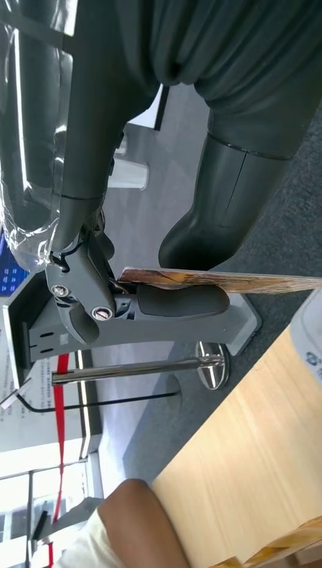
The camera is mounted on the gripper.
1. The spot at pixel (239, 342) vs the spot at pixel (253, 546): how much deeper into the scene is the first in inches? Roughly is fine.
45 in
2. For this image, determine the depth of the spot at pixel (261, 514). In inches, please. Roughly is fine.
11 in
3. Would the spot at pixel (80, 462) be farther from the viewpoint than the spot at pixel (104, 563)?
Yes
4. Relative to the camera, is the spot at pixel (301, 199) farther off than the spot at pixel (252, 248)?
No
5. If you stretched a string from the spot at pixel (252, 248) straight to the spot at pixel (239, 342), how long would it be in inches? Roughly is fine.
18 in
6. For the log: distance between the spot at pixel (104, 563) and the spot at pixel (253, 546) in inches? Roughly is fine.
11 in
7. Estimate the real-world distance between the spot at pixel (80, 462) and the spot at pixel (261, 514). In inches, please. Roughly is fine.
260 in
